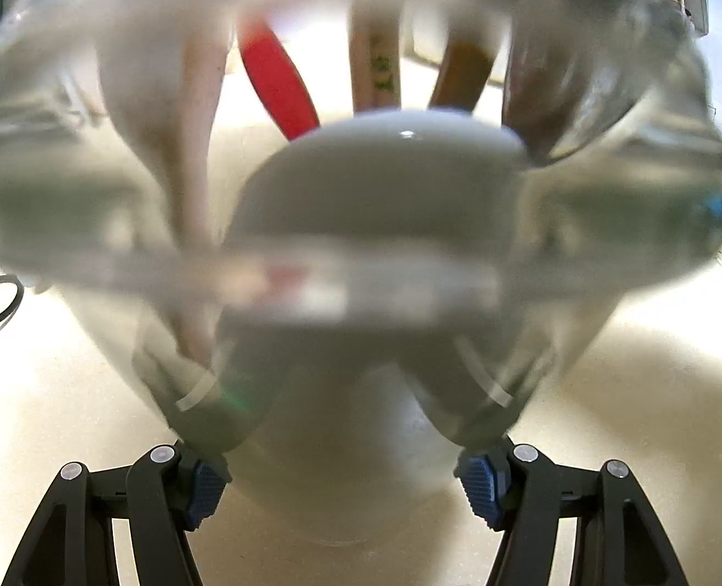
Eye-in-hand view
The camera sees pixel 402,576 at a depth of 100 millimeters.
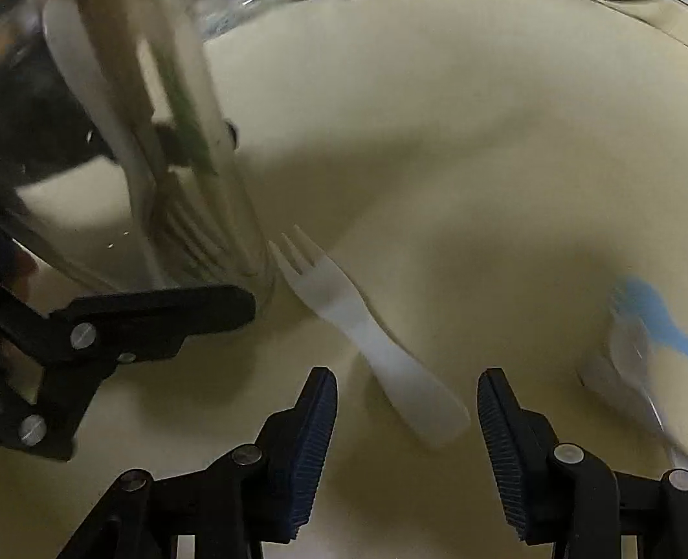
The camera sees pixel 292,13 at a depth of 311 millimeters.
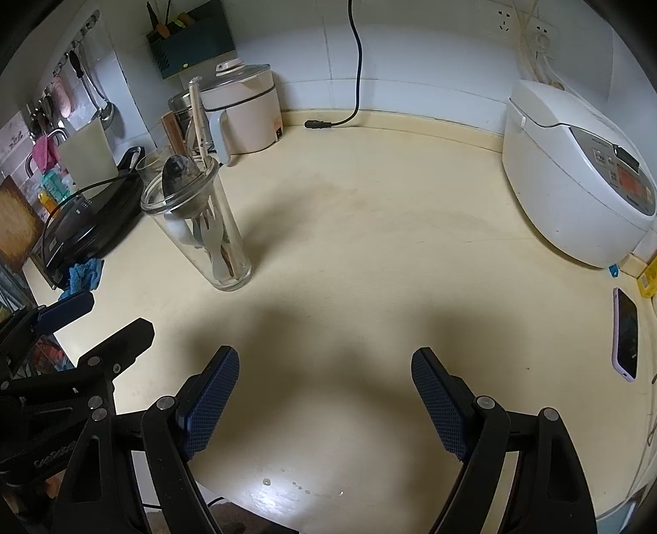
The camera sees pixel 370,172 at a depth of 426 millimeters.
